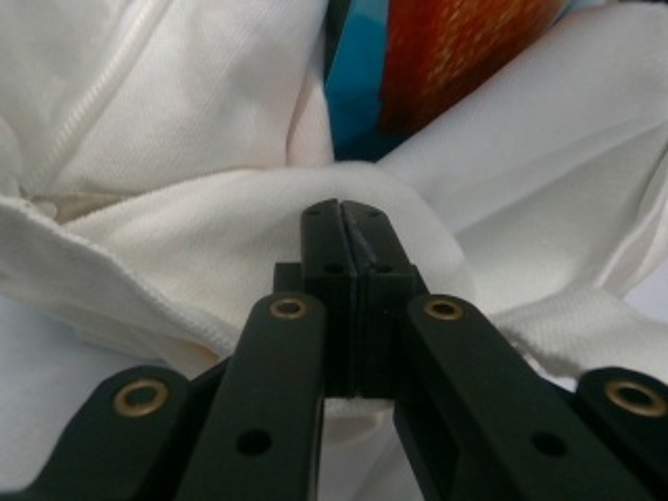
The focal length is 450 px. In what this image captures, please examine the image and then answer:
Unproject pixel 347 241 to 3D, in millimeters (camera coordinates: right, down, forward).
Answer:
(3, -2, 100)

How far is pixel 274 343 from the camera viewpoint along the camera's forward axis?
2.71 inches

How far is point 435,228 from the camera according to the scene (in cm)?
13.9

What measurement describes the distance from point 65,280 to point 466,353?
0.257 feet

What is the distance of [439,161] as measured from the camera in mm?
139

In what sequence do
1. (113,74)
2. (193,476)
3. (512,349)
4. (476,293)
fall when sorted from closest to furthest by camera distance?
(193,476)
(512,349)
(113,74)
(476,293)

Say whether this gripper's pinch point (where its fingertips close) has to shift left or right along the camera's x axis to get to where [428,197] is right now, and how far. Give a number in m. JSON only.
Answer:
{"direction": "right", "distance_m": 0.031}

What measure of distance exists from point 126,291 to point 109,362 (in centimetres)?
5.1

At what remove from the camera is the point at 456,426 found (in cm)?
6.1

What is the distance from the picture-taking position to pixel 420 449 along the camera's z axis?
0.249ft

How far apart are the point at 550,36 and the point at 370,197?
0.073m

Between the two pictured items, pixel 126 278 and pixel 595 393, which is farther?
pixel 126 278

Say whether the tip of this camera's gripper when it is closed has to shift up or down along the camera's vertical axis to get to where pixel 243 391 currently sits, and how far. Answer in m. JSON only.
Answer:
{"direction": "down", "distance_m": 0.023}

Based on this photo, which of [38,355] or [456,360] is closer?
[456,360]

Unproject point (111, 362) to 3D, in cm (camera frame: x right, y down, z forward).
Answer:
(-6.5, 3.3, 12.8)

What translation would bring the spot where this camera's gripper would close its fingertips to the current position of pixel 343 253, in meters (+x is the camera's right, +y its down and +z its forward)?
(0.003, 0.005, -0.014)

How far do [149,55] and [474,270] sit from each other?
121 mm

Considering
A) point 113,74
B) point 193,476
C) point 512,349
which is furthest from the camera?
point 113,74

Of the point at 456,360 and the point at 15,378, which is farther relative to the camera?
the point at 15,378

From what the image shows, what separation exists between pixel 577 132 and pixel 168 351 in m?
0.129

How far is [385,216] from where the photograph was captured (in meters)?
0.112

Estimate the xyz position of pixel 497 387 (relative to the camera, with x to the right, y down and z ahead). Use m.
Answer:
(0.021, 0.018, 0.060)

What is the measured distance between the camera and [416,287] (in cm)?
8.9

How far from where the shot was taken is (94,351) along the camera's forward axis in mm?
131

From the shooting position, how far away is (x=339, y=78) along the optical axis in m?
0.126

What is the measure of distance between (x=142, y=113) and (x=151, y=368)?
7.8 cm

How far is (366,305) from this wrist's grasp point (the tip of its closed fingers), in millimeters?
27
